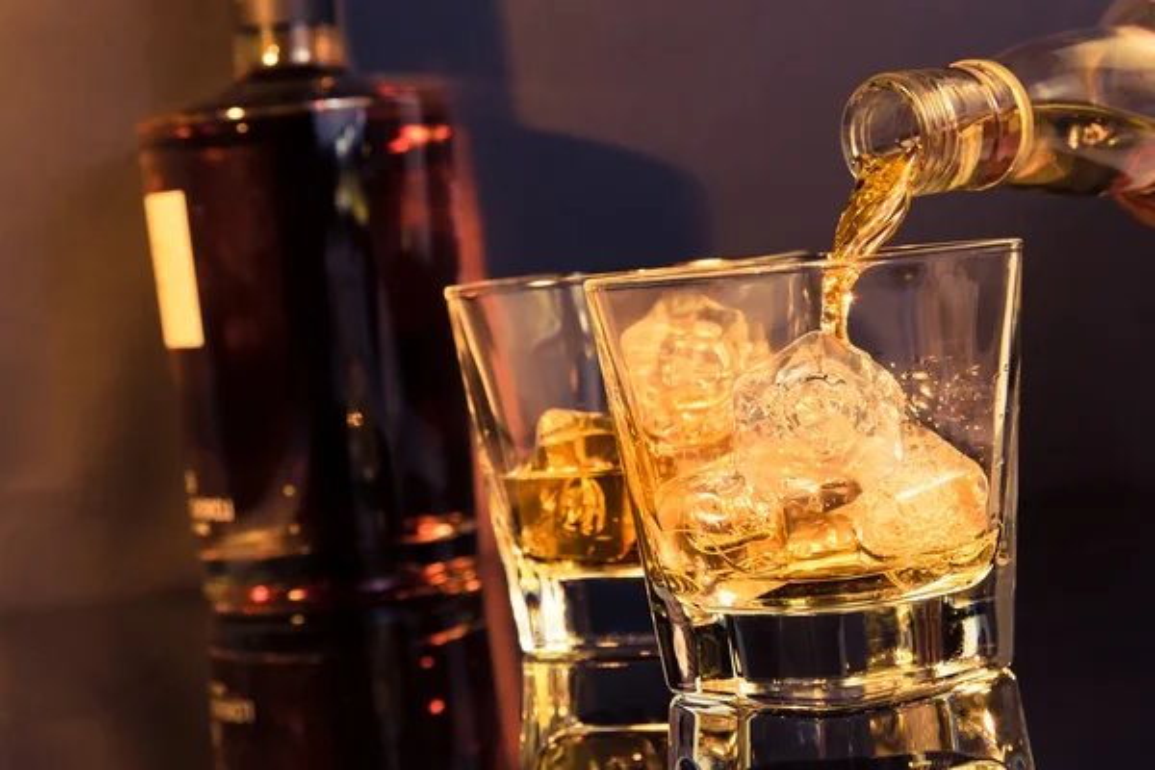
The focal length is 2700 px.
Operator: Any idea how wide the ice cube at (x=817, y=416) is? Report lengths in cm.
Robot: 3.4 cm
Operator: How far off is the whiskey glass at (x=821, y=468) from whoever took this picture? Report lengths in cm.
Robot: 53.8 cm
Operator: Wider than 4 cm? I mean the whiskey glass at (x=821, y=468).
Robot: yes
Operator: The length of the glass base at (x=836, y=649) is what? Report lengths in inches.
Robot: 2.7 in
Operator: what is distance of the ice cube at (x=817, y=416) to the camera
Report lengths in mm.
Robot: 538 mm
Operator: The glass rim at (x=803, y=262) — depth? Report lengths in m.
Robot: 0.541 m
